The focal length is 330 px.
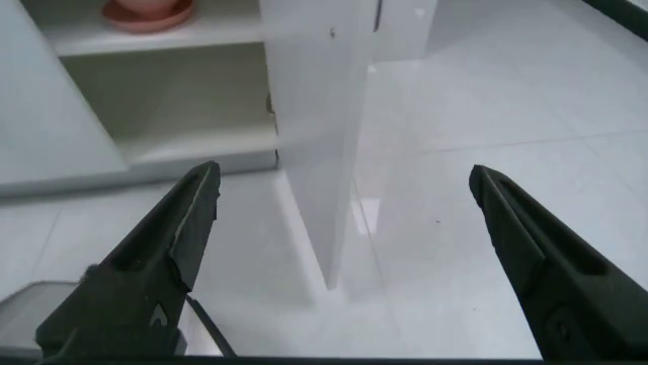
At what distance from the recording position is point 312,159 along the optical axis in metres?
0.495

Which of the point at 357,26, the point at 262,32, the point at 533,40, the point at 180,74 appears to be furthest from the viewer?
the point at 533,40

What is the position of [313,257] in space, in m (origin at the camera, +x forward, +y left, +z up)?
(0.764, 0.023, -0.170)

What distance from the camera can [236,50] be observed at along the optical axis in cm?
103.1

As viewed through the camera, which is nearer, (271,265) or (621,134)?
(271,265)

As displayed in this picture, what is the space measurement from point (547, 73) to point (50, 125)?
1.509 meters

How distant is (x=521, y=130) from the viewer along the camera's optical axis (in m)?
1.031

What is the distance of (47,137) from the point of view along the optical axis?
0.681 meters

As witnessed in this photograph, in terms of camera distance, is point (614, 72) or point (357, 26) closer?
point (357, 26)

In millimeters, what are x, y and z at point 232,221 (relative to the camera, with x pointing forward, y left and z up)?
(818, 225, -96)

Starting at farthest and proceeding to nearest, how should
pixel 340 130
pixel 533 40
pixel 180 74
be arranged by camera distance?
pixel 533 40
pixel 180 74
pixel 340 130

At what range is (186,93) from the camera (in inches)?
36.01

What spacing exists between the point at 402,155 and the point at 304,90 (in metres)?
0.577

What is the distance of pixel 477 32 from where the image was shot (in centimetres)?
138.2

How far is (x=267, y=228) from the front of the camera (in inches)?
31.79

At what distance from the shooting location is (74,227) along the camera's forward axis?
0.812 m

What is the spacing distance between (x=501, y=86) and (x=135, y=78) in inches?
46.87

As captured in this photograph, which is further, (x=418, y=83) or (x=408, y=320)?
(x=418, y=83)

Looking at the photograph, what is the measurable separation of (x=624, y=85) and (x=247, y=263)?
1420 mm

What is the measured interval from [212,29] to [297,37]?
269 millimetres

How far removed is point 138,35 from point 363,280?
65.0cm

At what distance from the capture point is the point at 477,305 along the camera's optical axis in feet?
2.295

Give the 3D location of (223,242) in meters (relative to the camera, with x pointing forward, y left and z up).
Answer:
(0.783, 0.237, -0.142)
